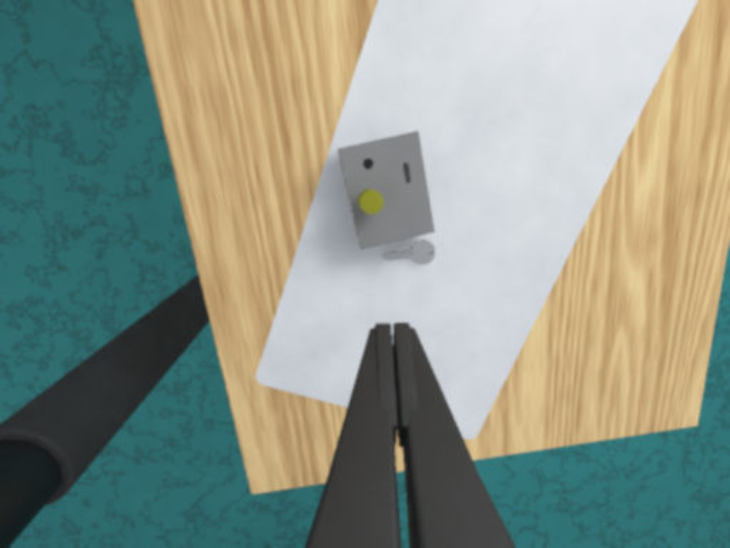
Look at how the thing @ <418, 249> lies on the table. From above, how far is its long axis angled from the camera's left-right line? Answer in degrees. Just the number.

5

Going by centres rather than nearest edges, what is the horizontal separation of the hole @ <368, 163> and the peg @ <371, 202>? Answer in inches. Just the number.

1.1

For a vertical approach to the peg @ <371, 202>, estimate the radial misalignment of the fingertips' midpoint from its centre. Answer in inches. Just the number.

1.4

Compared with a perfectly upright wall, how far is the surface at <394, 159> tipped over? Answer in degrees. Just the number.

90

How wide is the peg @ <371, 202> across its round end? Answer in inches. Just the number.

0.7

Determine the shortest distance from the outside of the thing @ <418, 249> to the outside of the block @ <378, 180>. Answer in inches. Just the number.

0.4

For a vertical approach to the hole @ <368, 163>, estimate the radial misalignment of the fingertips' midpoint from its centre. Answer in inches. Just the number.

2.4

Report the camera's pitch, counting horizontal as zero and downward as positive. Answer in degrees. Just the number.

74

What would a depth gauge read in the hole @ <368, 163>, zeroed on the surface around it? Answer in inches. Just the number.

0.4

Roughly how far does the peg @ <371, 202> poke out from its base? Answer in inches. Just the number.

0.8

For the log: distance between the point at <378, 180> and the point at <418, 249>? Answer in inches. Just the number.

3.1

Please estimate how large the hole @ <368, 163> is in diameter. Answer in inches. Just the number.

0.3

